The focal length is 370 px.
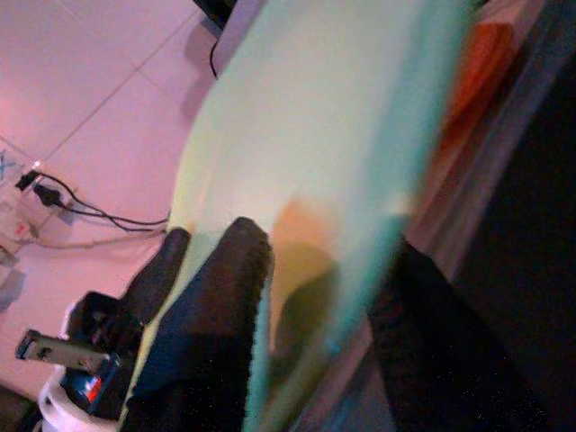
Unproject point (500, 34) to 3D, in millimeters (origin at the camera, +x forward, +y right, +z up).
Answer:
(286, 172, 141)

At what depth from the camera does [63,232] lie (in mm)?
725

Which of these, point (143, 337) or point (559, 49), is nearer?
point (143, 337)

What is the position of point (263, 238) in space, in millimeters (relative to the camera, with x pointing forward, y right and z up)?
(85, -6, -7)

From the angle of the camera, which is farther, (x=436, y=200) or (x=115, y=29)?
(x=115, y=29)

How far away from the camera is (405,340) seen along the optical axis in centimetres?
6.9

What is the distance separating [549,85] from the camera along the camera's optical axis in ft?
0.762

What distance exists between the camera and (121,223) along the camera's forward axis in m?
0.761

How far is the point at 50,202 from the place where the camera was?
2.264 feet

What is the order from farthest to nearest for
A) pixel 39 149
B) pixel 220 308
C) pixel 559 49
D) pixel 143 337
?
1. pixel 39 149
2. pixel 559 49
3. pixel 143 337
4. pixel 220 308

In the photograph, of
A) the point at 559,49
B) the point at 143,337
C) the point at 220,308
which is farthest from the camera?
the point at 559,49

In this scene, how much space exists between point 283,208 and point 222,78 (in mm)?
166

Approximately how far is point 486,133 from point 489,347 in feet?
0.724

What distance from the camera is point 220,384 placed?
5.7 cm

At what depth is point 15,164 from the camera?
702mm

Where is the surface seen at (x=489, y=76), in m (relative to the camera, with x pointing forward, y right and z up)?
(0.269, 0.153, 0.101)

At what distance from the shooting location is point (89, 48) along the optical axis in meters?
0.754

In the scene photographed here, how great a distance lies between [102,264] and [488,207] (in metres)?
0.750

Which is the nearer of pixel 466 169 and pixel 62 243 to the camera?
pixel 466 169

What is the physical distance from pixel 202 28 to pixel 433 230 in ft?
2.622

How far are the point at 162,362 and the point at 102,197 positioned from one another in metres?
0.782

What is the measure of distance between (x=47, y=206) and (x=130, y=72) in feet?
1.084

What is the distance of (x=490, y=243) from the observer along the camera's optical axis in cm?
20.2
